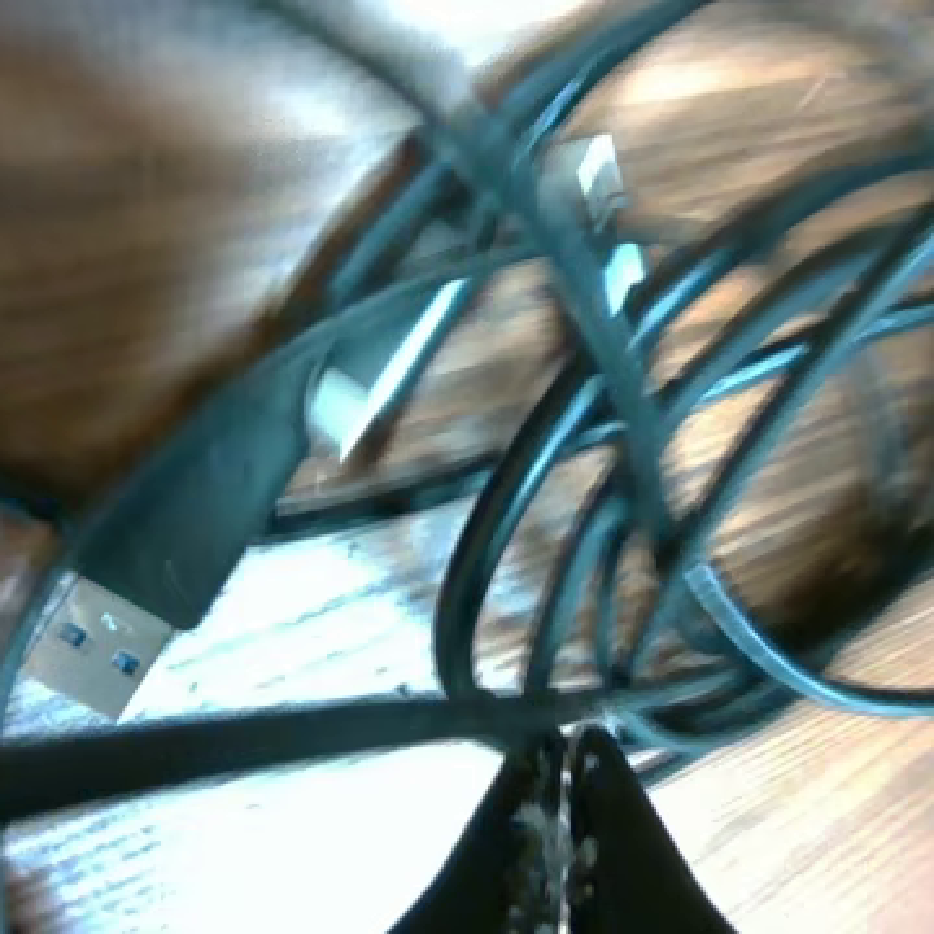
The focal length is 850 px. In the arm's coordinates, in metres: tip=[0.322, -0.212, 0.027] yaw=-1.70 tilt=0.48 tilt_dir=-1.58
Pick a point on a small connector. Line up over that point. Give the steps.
Small connector: at (94, 652)
Spot straight below the gripper: (471, 625)
Offset right in the picture ≈ -0.047 m
Offset up in the picture ≈ 0.007 m (measured parallel to the ground, though from here the point appears below the landing spot)
Picture right, in the arm's axes = (cos(yaw), sin(yaw)) = (cos(-1.70), sin(-1.70)) = (-0.129, -0.992)
Picture up, in the arm's axes = (-sin(yaw), cos(yaw)) = (0.992, -0.129)
Move = offset right × picture right + offset up × picture up = -0.047 × (-0.129, -0.992) + 0.007 × (0.992, -0.129) = (0.013, 0.046) m
Goal = tip + move = (0.322, -0.212) + (0.013, 0.046) = (0.335, -0.166) m
Distance to move = √(0.013² + 0.046²) = 0.048 m
Lined up before moving (within 0.02 m)? 0.048 ≥ 0.02, so no
